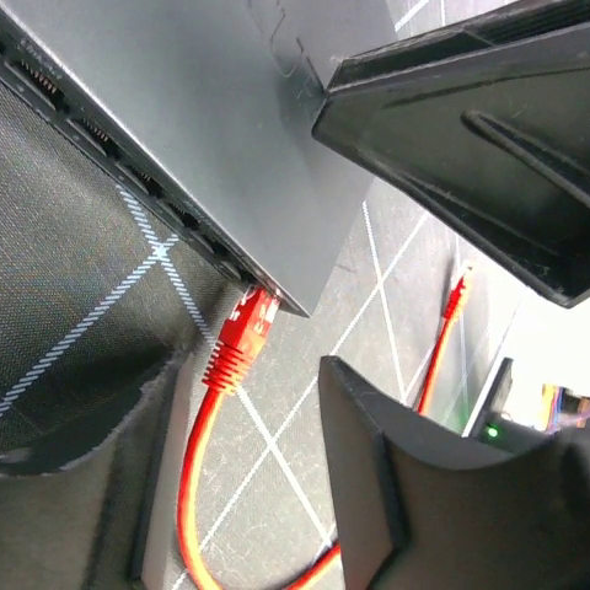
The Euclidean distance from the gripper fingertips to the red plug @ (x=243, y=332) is 0.3 in.
